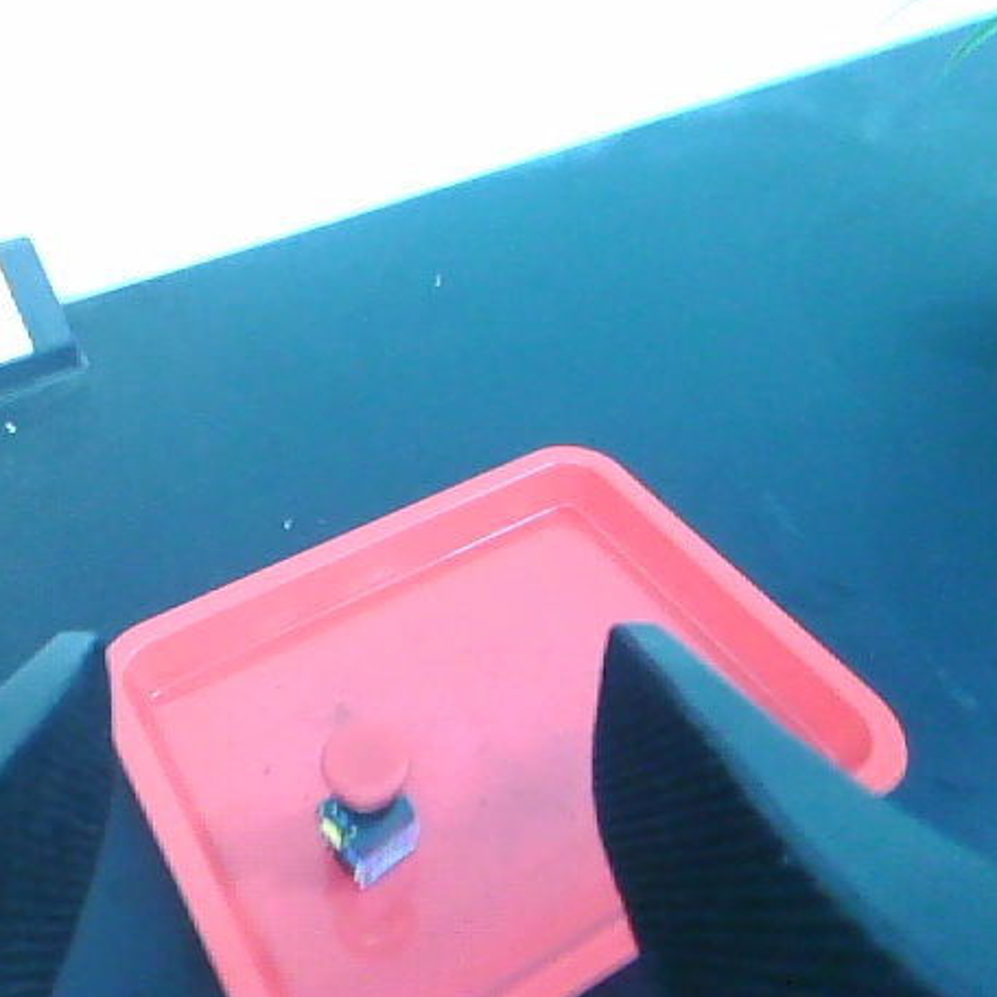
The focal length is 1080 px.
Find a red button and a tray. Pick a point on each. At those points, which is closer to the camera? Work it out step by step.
Red button: at (364, 757), depth: about 44.7 cm
Tray: at (451, 622), depth: about 59.2 cm
Compare the depths: 44.7 < 59.2
Closer: red button
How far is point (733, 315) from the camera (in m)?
0.80
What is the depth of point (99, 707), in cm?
11.1
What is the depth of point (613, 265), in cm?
85.8
